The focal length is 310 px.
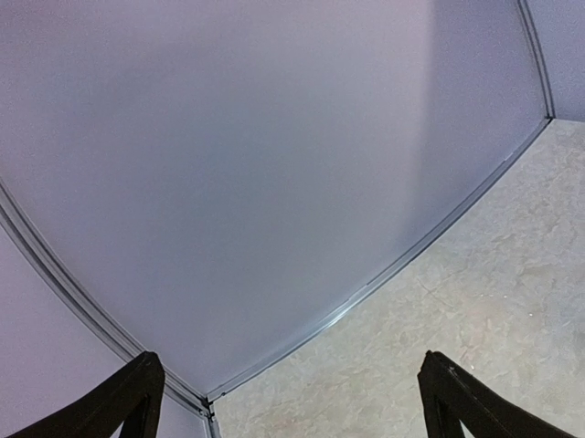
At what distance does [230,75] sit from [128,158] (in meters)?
0.18

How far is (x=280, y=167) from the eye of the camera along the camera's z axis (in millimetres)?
461

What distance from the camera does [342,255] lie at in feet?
1.77

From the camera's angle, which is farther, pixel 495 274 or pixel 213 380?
pixel 213 380

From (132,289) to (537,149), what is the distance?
912mm

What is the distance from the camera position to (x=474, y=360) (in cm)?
33.1

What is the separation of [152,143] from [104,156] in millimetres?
71

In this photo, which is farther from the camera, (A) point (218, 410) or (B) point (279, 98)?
(A) point (218, 410)

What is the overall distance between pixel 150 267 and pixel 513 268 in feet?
1.87

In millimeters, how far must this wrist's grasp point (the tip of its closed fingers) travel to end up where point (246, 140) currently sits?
382

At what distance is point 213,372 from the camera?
52.2 centimetres

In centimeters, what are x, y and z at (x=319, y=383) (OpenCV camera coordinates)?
(4.5, 26.1, 43.2)

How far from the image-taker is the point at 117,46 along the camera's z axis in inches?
13.26

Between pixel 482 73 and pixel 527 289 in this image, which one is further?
pixel 482 73

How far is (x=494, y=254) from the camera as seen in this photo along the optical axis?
453 millimetres

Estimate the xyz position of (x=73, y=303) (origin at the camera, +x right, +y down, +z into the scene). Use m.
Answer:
(-0.327, 0.134, 0.380)

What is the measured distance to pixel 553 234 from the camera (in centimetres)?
40.0

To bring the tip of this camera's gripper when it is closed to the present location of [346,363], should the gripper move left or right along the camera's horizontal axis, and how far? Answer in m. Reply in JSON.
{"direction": "right", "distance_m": 0.088}

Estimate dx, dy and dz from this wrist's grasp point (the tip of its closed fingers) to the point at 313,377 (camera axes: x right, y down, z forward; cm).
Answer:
(3.8, 20.6, 35.6)

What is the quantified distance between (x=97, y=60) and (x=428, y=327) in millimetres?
610

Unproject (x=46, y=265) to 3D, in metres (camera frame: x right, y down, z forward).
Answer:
(-0.357, 0.075, 0.356)

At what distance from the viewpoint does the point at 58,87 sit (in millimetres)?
322

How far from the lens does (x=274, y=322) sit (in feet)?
1.75

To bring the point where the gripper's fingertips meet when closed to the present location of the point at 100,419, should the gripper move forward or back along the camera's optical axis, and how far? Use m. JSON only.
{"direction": "back", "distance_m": 0.038}

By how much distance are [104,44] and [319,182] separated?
384 mm

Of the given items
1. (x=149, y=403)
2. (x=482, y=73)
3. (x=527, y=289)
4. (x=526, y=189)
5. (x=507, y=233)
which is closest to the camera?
(x=149, y=403)

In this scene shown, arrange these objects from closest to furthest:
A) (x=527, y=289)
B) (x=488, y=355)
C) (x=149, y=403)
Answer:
(x=149, y=403), (x=488, y=355), (x=527, y=289)
